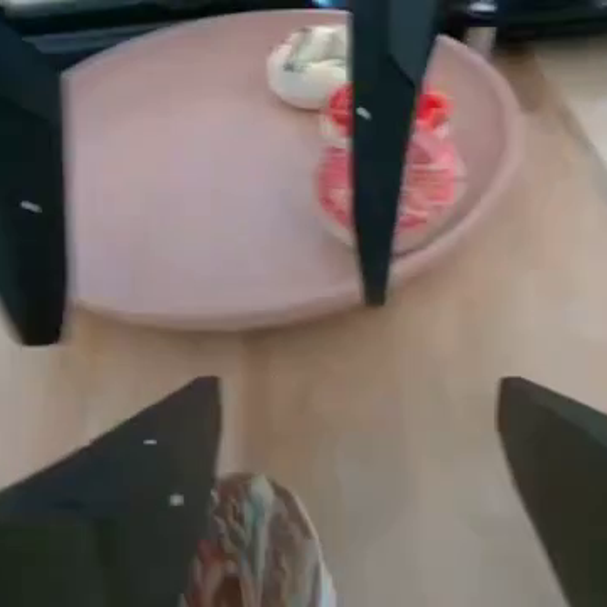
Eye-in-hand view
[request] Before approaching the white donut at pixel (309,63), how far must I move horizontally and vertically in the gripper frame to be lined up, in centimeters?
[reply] 1.4 centimeters to the left, then 7.1 centimeters up
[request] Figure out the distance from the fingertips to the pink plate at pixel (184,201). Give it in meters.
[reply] ~0.131 meters
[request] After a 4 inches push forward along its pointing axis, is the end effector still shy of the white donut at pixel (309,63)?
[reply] yep
